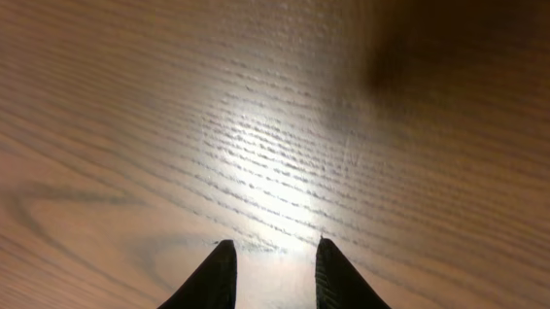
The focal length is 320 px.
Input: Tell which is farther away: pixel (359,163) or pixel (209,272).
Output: Pixel (359,163).
